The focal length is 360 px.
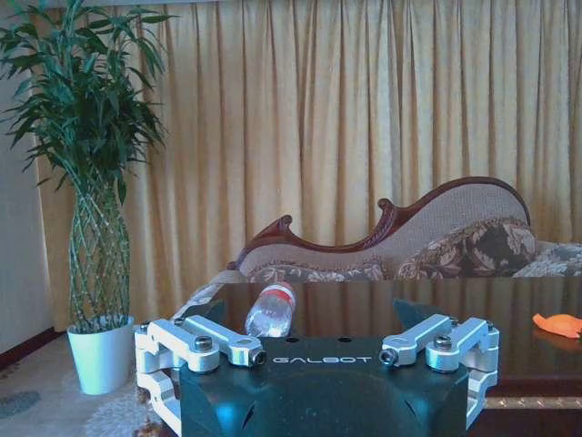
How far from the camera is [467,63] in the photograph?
2.480 metres

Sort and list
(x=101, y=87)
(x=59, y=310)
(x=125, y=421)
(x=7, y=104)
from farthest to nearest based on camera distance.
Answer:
(x=59, y=310) > (x=7, y=104) > (x=101, y=87) > (x=125, y=421)

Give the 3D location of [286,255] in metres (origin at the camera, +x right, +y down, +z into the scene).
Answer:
(-0.035, 0.172, 1.943)

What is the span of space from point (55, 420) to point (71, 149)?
4.279 ft

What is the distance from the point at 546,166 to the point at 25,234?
3.679 meters

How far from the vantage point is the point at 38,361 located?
2266 mm

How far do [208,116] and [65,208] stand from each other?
1241 mm

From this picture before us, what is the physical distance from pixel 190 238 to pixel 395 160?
5.106 ft

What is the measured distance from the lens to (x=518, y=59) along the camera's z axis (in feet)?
8.102

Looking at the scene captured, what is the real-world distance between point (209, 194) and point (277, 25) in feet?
4.130

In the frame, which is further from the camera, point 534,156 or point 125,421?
point 534,156

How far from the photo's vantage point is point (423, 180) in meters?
2.533

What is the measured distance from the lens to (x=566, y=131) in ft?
8.090

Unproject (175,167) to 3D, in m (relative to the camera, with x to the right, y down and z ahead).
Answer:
(-0.842, -0.401, 2.542)

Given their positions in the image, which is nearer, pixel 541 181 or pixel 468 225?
pixel 468 225

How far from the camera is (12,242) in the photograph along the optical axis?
231.8 cm

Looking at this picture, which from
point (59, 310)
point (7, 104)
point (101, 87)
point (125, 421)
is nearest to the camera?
point (125, 421)

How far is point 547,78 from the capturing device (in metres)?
2.482

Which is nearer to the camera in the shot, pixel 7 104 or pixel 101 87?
pixel 101 87

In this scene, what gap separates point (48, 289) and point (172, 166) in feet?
4.253

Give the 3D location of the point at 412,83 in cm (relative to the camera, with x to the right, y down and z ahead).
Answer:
(83.2, -98.0, 249.2)

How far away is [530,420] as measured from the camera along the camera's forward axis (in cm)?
43.0

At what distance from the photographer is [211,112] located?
8.232ft
